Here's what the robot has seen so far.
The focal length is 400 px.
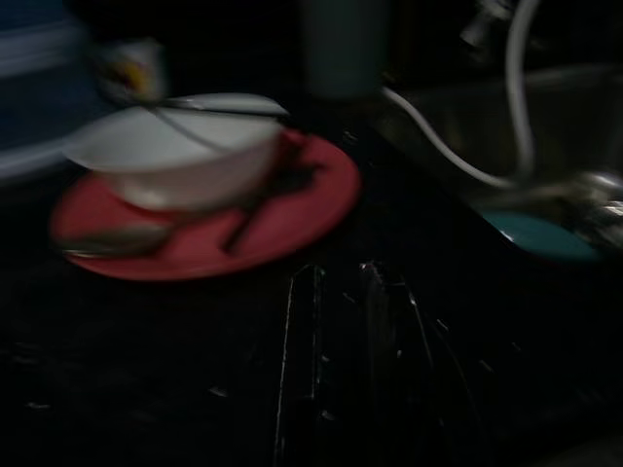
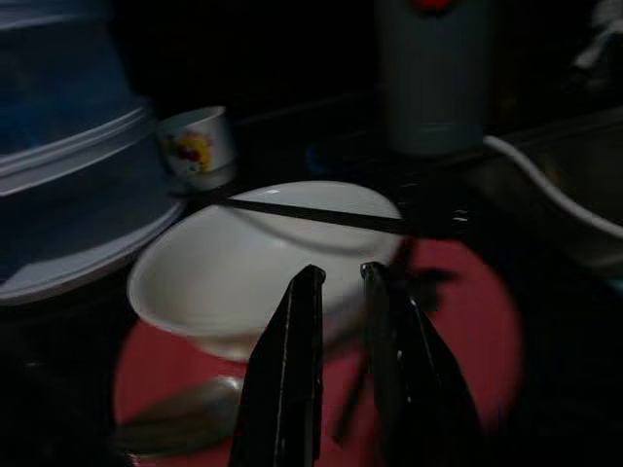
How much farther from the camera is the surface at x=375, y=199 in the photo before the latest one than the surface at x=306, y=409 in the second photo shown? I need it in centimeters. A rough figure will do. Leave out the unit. 25
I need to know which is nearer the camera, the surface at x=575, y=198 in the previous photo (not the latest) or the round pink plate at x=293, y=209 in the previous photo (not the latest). round pink plate at x=293, y=209 in the previous photo (not the latest)
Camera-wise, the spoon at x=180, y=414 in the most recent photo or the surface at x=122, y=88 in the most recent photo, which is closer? spoon at x=180, y=414 in the most recent photo
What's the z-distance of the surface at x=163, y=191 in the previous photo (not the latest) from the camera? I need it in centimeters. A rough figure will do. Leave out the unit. 27
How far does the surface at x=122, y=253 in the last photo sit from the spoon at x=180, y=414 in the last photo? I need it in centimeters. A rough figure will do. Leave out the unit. 22
